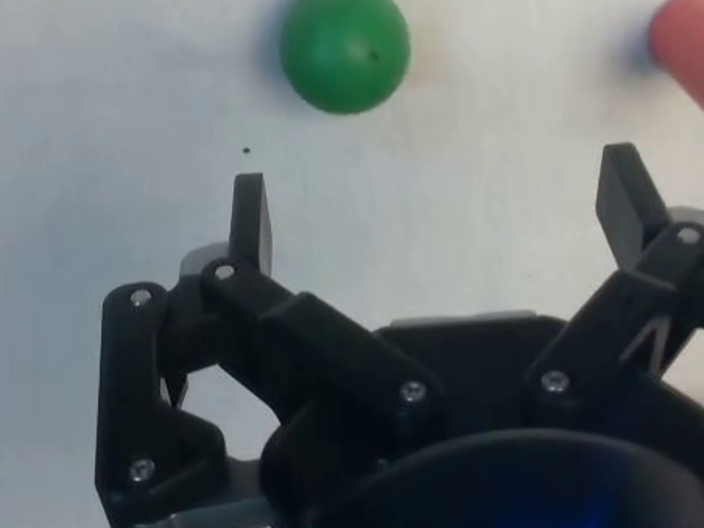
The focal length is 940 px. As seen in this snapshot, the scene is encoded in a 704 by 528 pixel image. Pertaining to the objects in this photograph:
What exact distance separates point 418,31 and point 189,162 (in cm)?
9.9

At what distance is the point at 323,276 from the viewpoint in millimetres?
399

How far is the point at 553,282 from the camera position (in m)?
0.407

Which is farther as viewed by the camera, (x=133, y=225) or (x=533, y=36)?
(x=133, y=225)

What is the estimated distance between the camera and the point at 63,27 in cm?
33.6

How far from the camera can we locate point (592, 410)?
0.431 ft

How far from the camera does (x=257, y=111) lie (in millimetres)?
357

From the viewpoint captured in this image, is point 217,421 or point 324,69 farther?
point 217,421

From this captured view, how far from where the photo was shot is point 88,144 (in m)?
0.360

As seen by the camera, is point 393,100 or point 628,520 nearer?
point 628,520

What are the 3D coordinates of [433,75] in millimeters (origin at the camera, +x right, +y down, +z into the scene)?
(30, -69, 354)

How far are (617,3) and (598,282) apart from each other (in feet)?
0.390

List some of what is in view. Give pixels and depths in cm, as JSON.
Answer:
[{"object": "green ball", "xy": [344, 44], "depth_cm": 30.4}]

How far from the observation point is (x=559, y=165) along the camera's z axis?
0.378 metres

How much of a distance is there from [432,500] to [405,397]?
22mm

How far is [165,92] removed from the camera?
0.351 meters

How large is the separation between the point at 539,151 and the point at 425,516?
0.279 m

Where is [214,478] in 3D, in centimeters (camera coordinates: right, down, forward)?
(-2.2, 3.4, 14.7)
